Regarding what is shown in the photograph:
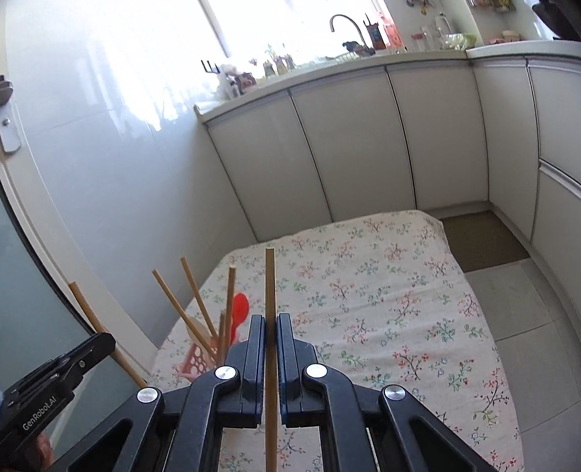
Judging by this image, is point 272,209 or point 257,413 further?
point 272,209

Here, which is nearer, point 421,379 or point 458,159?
point 421,379

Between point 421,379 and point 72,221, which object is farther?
point 72,221

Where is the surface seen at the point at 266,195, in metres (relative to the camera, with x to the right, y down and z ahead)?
(-0.109, -0.191, 1.172)

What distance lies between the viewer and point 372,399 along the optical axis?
0.066m

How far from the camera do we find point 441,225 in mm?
600

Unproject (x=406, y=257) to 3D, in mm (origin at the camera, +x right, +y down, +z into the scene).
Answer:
(248, 42, 498)

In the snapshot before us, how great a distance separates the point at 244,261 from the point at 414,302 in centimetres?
46.2

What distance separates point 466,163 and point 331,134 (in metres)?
0.624

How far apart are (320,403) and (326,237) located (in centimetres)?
59.8

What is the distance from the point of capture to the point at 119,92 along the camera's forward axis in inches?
22.78

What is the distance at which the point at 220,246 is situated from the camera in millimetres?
992

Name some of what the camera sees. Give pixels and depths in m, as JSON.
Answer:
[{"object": "pink perforated holder", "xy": [193, 364], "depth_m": 0.312}, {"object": "floral tablecloth", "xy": [381, 309], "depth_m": 0.411}, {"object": "red spoon", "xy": [239, 309], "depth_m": 0.315}, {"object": "brown mat", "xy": [480, 238], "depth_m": 0.887}]

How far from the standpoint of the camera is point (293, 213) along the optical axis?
1200 mm

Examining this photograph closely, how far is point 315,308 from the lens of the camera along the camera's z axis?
1.532ft

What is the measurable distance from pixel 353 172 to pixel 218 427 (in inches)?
42.38

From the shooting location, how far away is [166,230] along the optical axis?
0.722 meters

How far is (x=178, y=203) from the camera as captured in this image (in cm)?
80.3
